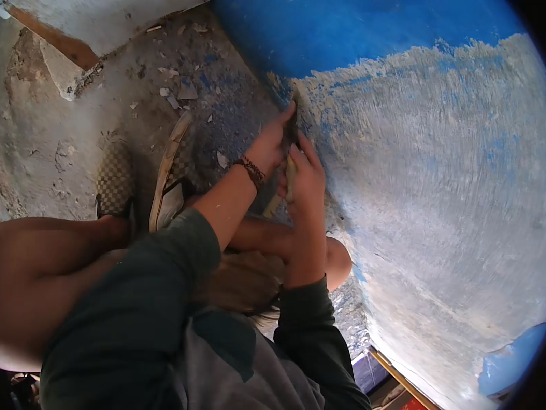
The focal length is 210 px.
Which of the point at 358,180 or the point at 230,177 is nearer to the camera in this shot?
the point at 230,177

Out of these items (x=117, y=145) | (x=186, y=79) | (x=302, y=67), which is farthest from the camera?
(x=186, y=79)

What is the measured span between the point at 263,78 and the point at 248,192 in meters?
0.286

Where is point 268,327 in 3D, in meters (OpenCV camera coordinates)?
(-0.002, 0.288, 0.437)

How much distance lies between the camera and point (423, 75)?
0.145 m

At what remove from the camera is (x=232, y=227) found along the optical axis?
0.292m

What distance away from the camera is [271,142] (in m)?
0.328

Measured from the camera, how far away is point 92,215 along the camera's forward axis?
1.199 feet

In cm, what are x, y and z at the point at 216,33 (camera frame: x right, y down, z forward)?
(-12.3, -41.3, 36.6)

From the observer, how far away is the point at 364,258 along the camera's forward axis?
55.9 centimetres

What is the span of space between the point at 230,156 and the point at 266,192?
0.383ft

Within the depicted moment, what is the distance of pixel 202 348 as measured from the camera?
178mm

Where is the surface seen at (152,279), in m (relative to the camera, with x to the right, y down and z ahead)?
(-0.123, 0.080, 0.182)

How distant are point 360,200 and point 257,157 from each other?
0.237 m

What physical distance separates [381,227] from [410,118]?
252 millimetres

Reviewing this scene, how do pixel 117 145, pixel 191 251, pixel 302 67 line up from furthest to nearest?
pixel 117 145
pixel 302 67
pixel 191 251

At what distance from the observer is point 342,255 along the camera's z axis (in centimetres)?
45.4

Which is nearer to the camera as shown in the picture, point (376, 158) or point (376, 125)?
point (376, 125)

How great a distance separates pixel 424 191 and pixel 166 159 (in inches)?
16.28

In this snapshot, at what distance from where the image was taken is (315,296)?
0.326 m

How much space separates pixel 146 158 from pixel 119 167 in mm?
70

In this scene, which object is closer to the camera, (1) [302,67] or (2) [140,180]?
(1) [302,67]

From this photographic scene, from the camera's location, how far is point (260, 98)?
443 mm
